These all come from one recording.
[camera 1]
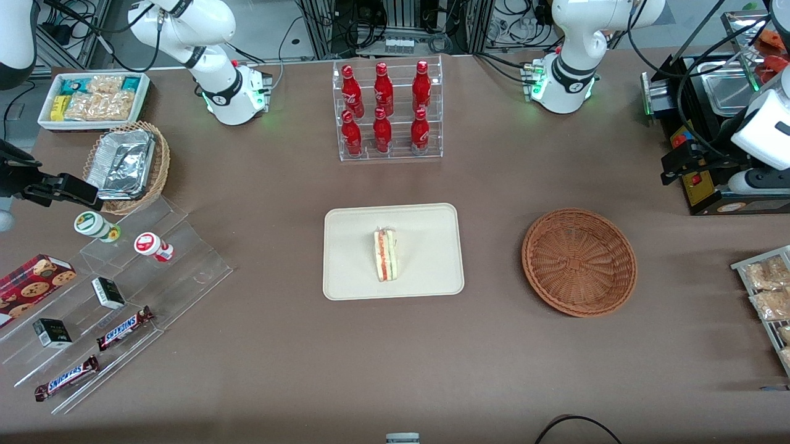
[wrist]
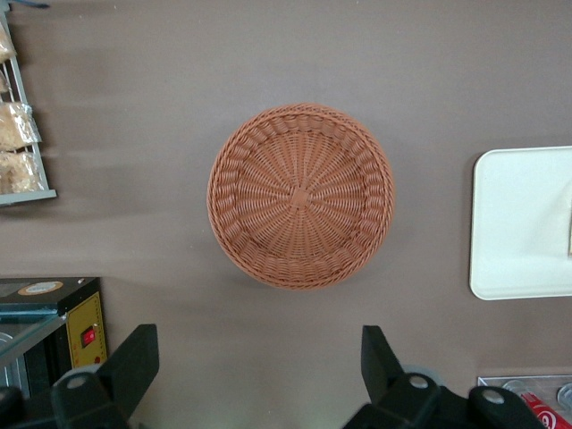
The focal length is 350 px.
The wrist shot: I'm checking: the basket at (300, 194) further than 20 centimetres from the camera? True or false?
True.
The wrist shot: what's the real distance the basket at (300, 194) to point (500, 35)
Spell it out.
Forty-one centimetres.
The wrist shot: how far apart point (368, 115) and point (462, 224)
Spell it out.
Twenty-five centimetres.
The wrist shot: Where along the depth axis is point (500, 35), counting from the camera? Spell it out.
Fifty-five centimetres.
